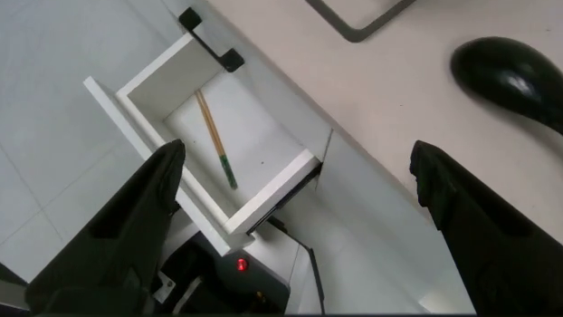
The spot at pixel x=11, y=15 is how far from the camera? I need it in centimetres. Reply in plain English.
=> Depth: 120.5 cm.
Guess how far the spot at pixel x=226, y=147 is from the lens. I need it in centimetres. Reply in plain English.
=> 62.0 cm.
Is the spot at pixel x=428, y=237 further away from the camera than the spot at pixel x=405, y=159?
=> yes
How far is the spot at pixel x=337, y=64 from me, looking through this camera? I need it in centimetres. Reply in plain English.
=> Maybe 18.9 cm.
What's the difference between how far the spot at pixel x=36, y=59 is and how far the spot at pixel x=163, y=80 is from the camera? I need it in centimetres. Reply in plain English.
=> Roughly 60.4 cm.
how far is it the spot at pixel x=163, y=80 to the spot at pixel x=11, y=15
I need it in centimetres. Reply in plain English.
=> 120.3 cm
